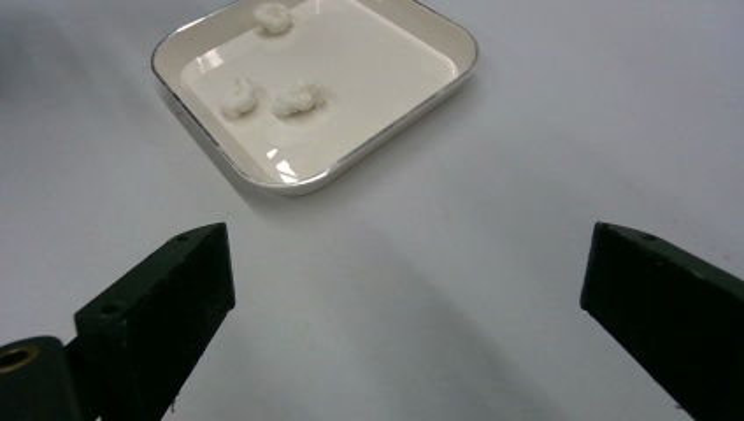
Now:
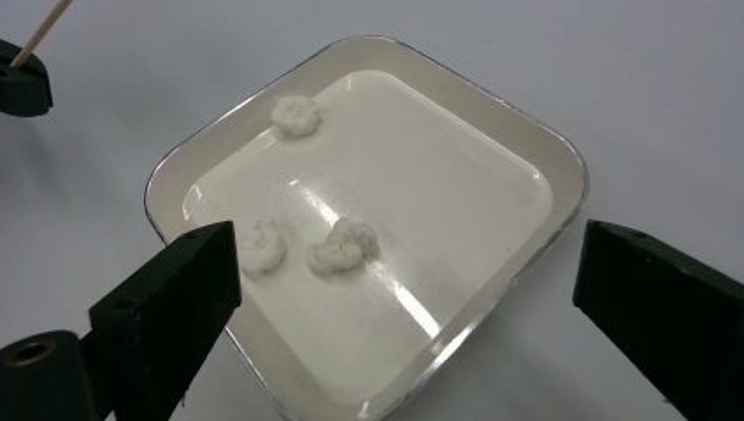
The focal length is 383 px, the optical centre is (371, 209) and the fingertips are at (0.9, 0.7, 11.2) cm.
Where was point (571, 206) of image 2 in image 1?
[463, 70]
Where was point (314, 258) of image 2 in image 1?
[277, 101]
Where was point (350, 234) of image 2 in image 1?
[304, 86]
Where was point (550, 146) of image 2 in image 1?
[455, 38]
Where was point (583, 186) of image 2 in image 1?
[474, 58]
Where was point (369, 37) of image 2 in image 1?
out of view
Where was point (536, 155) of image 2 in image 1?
[447, 47]
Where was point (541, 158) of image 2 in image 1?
[450, 49]
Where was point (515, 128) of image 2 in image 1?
[433, 29]
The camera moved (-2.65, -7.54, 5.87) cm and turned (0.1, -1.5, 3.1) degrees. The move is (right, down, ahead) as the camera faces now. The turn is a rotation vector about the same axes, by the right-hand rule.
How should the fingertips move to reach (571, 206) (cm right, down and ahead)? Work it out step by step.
Match in image 1: (463, 70)
Lens distortion: small
With the camera's turn undone = (463, 70) rotated by (-0.1, 1.5, -3.1) degrees = (466, 65)
Shift in y = 65 - 206 = -141 px
Pixels from centre = 65 - 209 = -144 px
Depth = (focal length * move down - pixels from centre * move ahead) / shift = (383 * (-7.54) - (-144) * 5.87) / (-141) = (-2887.82 - (-845.28)) / (-141) = -2042.54 / (-141) = 14.5 cm
Right of the camera = (x - centre x) * depth / focal length = (571 - 371) * 14.5 / 383 = 7.6 cm
Down from the camera = (y - centre y) * depth / focal length = (206 - 209) * 14.5 / 383 = -0.1 cm
Offset = (right, down, depth) - fingertips = (7.6, -0.1, 14.5) - (0.9, 0.7, 11.2) = (6.7, -0.8, 3.3) cm
Is that point where the fingertips would close? no
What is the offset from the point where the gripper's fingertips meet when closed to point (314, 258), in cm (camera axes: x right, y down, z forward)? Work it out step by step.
Match in image 1: (277, 101)
Lens distortion: small
With the camera's turn undone = (277, 101) rotated by (-0.1, 1.5, -3.1) degrees = (282, 107)
Shift in y = 107 - 258 = -151 px
Pixels from centre = 107 - 209 = -102 px
Depth = (focal length * move down - pixels from centre * move ahead) / shift = (383 * (-7.54) - (-102) * 5.87) / (-151) = (-2887.82 - (-598.74)) / (-151) = -2289.08 / (-151) = 15.2 cm
Right of the camera = (x - centre x) * depth / focal length = (314 - 371) * 15.2 / 383 = -2.3 cm
Down from the camera = (y - centre y) * depth / focal length = (258 - 209) * 15.2 / 383 = 1.9 cm
Offset = (right, down, depth) - fingertips = (-2.3, 1.9, 15.2) - (0.9, 0.7, 11.2) = (-3.2, 1.2, 4.0) cm
Is that point where the fingertips would close? no
